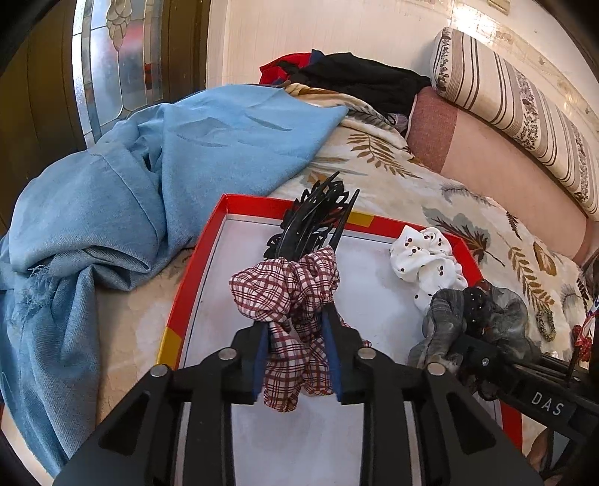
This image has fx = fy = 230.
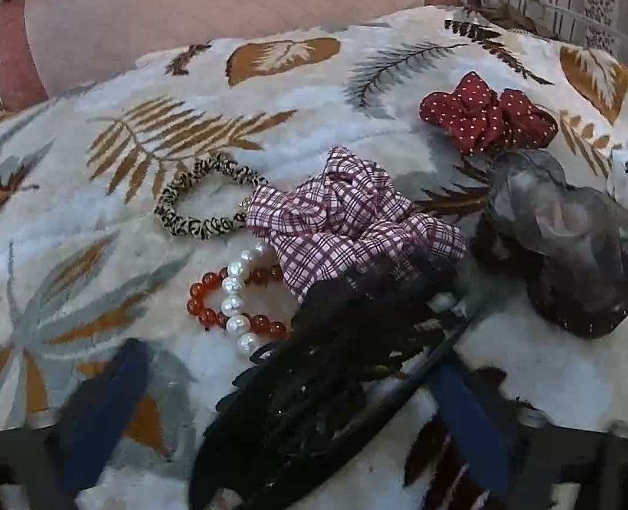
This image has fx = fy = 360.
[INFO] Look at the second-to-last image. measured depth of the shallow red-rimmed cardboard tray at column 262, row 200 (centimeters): 19.3
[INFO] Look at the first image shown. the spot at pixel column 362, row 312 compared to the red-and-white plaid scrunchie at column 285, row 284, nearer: red-and-white plaid scrunchie at column 285, row 284
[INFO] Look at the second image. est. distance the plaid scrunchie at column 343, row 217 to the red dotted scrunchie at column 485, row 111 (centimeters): 14.2
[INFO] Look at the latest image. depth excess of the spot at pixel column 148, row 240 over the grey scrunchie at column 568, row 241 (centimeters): 7.6
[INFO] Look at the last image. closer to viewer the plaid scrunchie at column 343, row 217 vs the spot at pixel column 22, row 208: plaid scrunchie at column 343, row 217
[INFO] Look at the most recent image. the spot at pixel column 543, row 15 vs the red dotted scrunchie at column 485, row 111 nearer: red dotted scrunchie at column 485, row 111
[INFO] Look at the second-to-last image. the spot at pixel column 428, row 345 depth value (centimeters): 11.9
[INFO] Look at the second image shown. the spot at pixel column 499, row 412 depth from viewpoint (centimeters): 7.1
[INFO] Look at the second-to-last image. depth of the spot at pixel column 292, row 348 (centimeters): 9.4
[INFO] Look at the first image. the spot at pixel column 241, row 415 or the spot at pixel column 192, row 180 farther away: spot at pixel column 192, row 180
